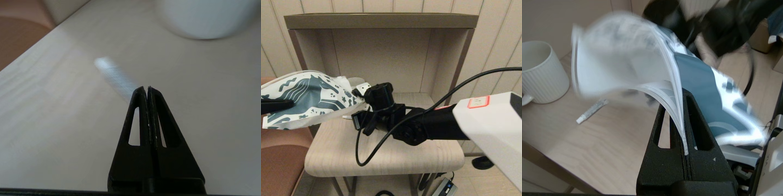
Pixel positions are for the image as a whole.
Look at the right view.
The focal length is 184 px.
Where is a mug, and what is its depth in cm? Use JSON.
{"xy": [533, 73], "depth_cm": 32.9}
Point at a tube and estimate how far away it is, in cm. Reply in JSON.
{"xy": [592, 111], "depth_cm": 37.2}
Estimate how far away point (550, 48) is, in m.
0.36
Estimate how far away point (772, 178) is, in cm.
38.0
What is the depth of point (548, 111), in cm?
37.3
